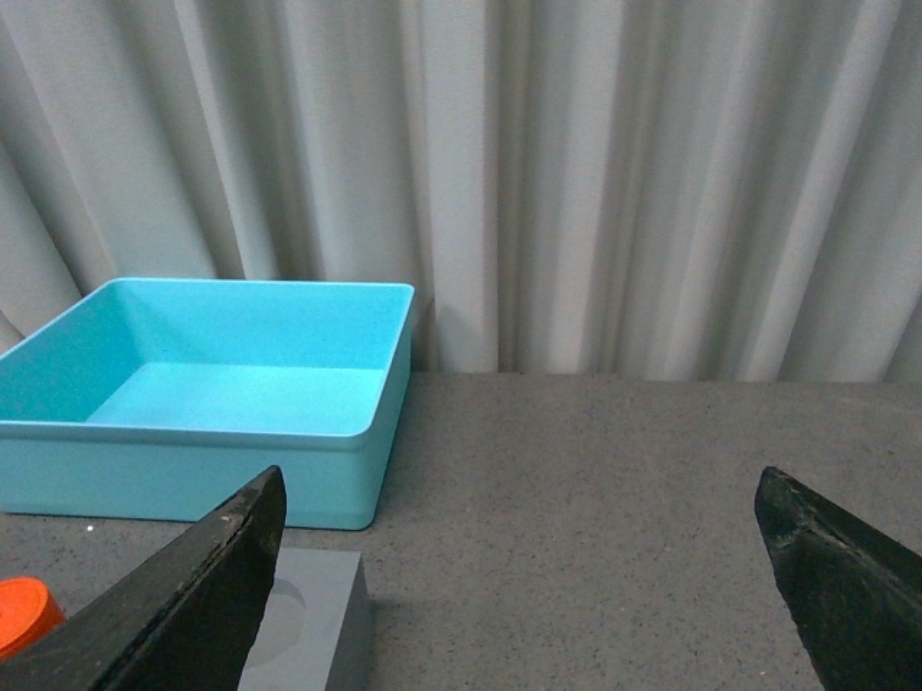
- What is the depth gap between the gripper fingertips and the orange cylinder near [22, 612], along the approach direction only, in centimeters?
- 10.5 centimeters
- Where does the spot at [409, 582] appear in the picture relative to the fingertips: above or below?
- Below
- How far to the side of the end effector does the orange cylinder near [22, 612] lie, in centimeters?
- Left 22.9 centimeters
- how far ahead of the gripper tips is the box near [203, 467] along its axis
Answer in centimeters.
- 22.8 centimeters
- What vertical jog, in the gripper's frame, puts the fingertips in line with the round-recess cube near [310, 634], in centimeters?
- Down 18.4 centimeters
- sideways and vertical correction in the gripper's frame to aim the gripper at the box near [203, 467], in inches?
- Left 7.4 inches, down 7.8 inches
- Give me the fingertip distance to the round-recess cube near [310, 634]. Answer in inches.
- 8.7 inches
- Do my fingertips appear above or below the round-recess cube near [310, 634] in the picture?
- Above
